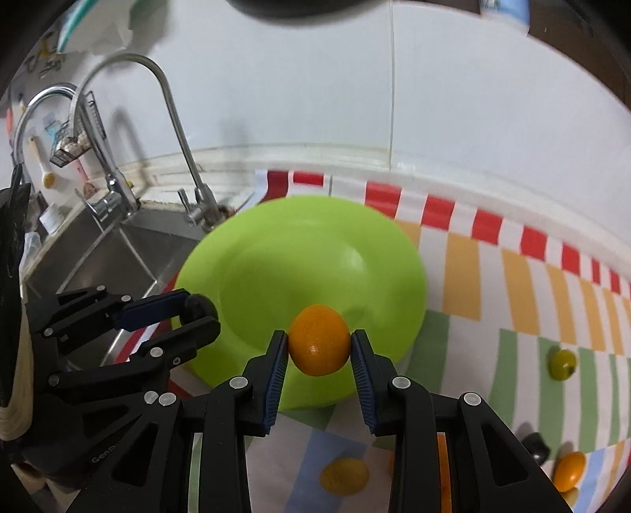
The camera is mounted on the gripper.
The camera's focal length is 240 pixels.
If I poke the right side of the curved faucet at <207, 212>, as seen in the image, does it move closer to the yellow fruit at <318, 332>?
no
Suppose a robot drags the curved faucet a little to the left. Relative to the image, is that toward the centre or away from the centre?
away from the centre
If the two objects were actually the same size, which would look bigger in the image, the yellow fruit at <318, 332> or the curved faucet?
the yellow fruit
